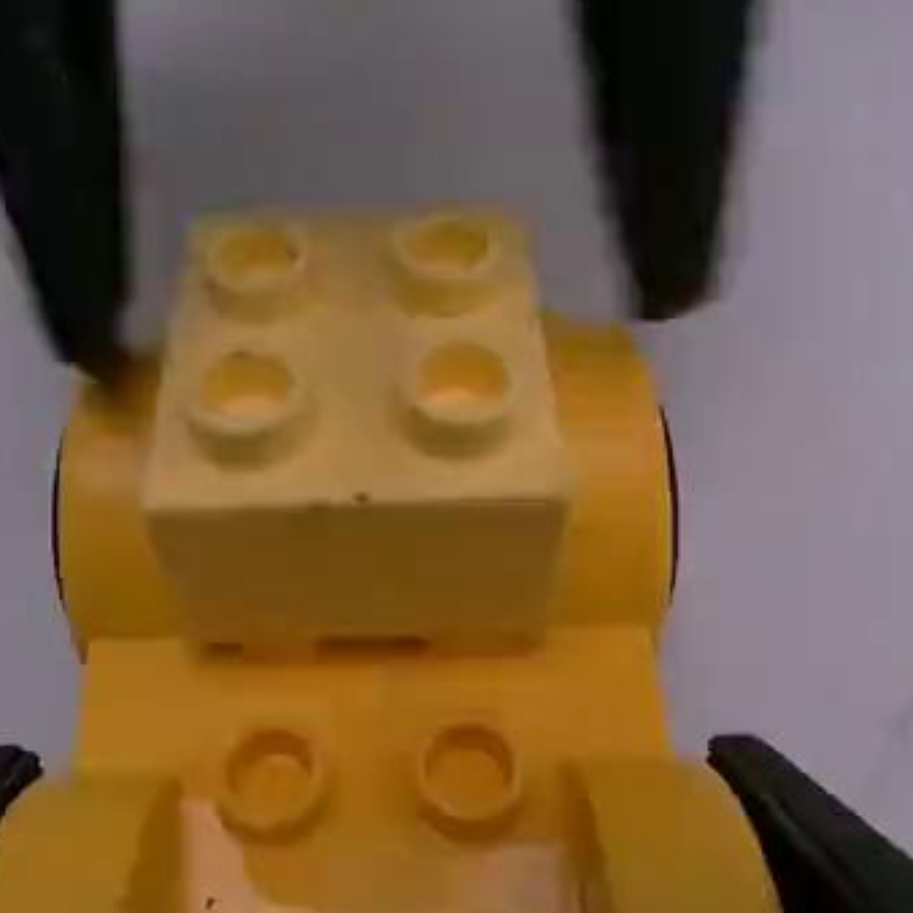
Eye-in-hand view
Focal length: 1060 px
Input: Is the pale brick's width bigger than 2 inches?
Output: No.
